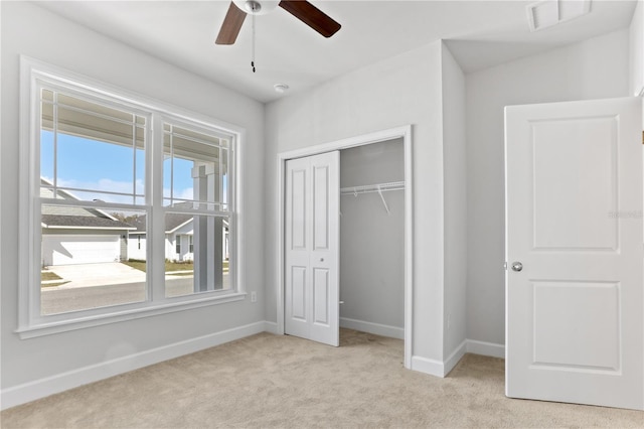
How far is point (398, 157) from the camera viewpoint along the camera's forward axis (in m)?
4.28

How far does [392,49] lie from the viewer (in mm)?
3291

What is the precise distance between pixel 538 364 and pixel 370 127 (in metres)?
2.37

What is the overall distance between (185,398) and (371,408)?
129cm

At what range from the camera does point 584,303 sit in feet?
8.25

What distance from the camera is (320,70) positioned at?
3.71 metres

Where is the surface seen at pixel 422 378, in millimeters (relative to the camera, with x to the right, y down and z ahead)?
(798, 1303, 2955)

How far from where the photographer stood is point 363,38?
3105 mm

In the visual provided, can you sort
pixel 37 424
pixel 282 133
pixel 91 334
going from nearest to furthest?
pixel 37 424, pixel 91 334, pixel 282 133

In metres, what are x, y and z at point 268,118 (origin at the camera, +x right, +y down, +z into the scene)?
(-0.66, -1.18, 4.54)

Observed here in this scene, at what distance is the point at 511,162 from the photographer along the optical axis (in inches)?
105

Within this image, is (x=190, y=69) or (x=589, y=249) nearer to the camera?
(x=589, y=249)

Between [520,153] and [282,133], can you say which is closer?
[520,153]

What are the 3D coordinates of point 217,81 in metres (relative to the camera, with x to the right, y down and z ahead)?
(-1.10, -1.41, 3.91)

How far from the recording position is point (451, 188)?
3270mm

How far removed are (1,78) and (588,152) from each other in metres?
4.01

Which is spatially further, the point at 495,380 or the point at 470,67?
the point at 470,67

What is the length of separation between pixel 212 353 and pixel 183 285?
722 mm

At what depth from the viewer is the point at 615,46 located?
3.00 metres

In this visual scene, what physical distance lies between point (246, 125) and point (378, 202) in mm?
1809

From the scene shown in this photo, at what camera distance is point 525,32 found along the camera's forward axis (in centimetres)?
299

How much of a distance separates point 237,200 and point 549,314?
3.14 m

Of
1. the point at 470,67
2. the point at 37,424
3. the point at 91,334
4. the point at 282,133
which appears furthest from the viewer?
the point at 282,133
